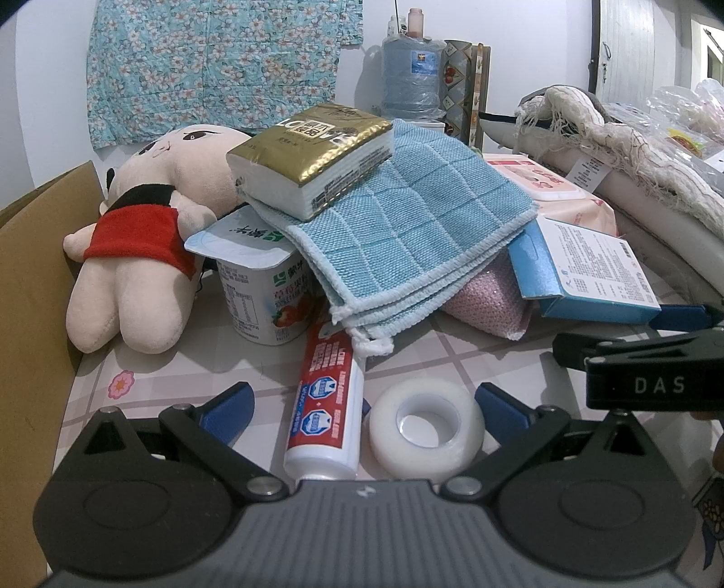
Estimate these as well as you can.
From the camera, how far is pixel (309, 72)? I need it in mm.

approx. 1252 millimetres

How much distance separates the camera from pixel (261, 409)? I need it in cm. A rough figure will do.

approx. 15 centimetres

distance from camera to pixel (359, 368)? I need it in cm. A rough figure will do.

approx. 15 centimetres

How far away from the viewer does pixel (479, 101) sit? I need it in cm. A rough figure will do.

approx. 135 centimetres

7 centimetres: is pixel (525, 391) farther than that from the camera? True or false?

true

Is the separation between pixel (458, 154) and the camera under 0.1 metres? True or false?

false

